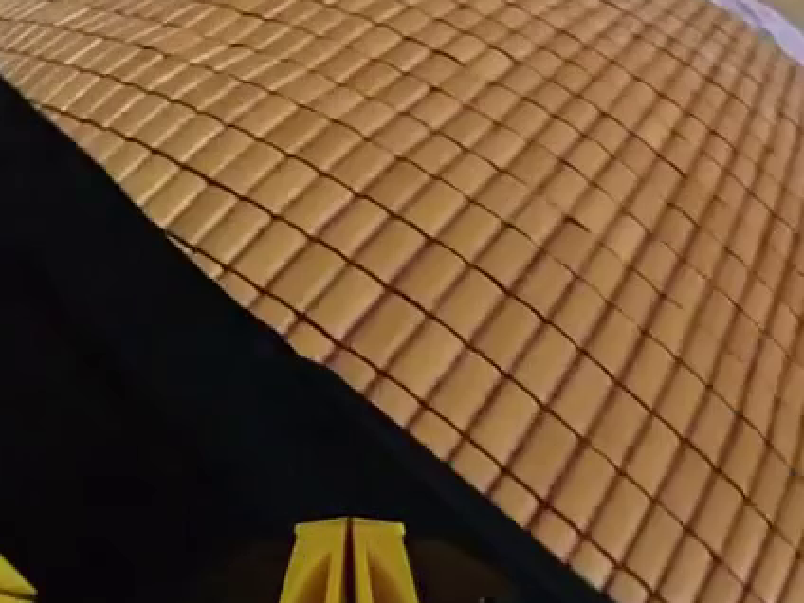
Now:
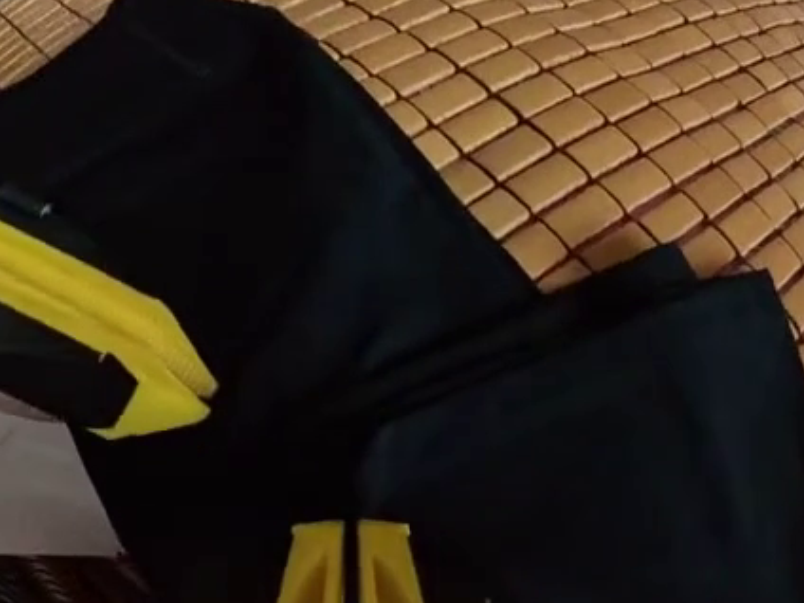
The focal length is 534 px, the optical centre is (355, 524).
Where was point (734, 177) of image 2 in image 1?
[421, 163]
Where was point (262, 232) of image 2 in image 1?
[0, 359]
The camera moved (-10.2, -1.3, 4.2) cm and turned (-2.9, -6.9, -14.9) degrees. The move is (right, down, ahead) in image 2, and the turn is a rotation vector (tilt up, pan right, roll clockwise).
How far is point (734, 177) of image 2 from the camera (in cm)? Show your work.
In image 1: (421, 163)
Lens distortion: too large to triangulate
Depth: about 25.8 cm
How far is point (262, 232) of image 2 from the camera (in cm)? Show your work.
In image 1: (0, 359)
Lens distortion: too large to triangulate
Depth: about 25.5 cm
